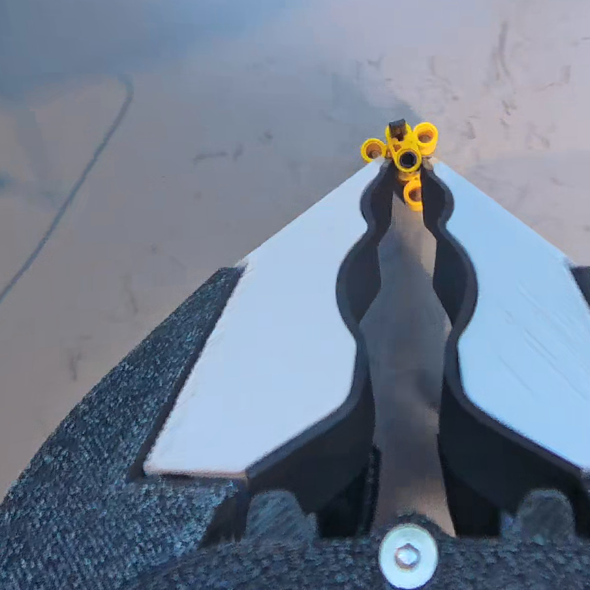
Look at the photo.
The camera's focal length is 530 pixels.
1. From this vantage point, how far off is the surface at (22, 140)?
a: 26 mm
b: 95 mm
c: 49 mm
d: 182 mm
d: 182 mm
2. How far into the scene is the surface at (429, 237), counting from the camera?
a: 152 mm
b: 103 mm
a: 152 mm
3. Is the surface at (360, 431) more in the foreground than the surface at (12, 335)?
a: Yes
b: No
a: Yes
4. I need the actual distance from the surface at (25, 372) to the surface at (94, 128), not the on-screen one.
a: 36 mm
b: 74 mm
b: 74 mm
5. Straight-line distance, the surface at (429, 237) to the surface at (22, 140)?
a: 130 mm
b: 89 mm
a: 130 mm
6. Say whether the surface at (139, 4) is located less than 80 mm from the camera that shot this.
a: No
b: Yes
a: No
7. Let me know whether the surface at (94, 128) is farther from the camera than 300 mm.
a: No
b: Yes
a: No
